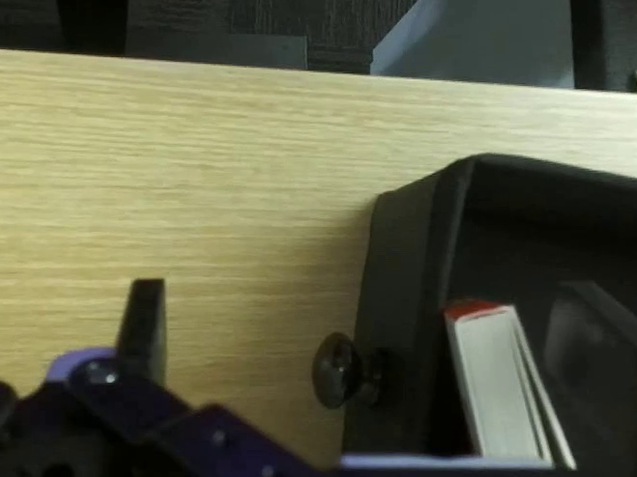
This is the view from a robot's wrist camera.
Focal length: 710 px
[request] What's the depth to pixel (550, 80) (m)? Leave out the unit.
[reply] 0.652
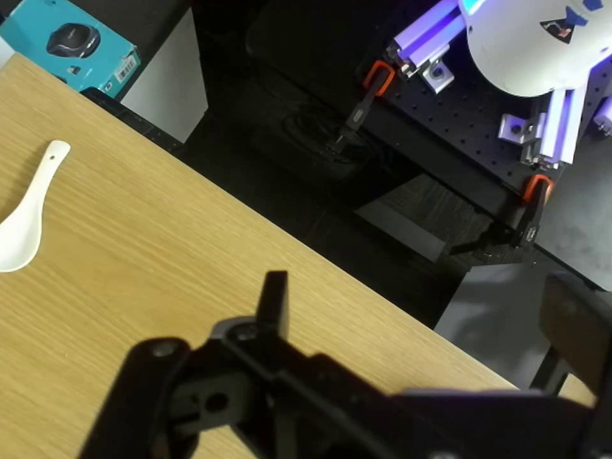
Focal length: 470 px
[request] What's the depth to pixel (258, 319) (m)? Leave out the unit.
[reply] 0.126
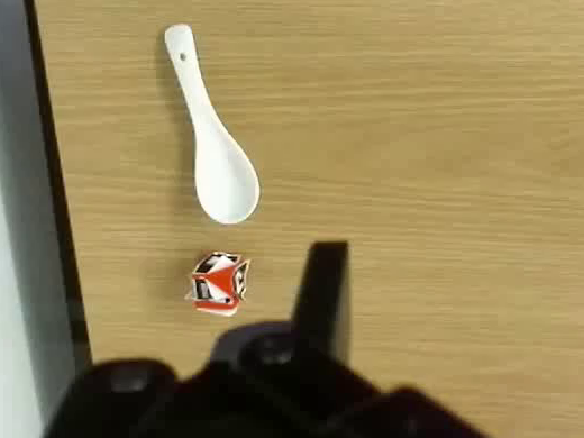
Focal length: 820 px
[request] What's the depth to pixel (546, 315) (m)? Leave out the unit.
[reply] 0.622
